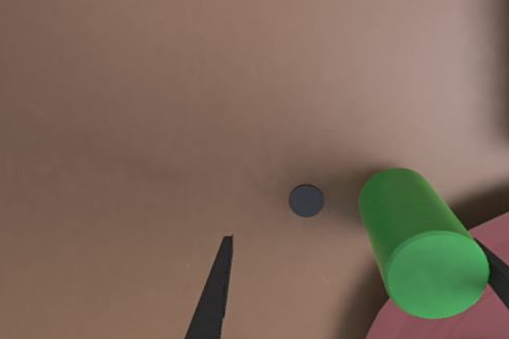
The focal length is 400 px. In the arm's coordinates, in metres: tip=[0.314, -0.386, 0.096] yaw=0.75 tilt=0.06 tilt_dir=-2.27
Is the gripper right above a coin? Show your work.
Coin: pixel (306, 200)
Spot straight below the gripper: (338, 204)
Error right in the picture ≈ -0.018 m
Error up in the picture ≈ 0.003 m
Picture right, in the arm's axes = (cos(yaw), sin(yaw)) = (cos(0.75), sin(0.75)) = (0.732, 0.682)
Picture up, in the arm's axes = (-sin(yaw), cos(yaw)) = (-0.682, 0.732)
Move = error right × picture right + error up × picture up = -0.018 × (0.732, 0.682) + 0.003 × (-0.682, 0.732) = (-0.015, -0.010) m
New position = tip + move = (0.314, -0.386) + (-0.015, -0.010) = (0.299, -0.396) m
Distance to move = √((-0.015)² + (-0.010)²) = 0.018 m
Lined up (within 0.02 m)? 0.018 < 0.02, so yes
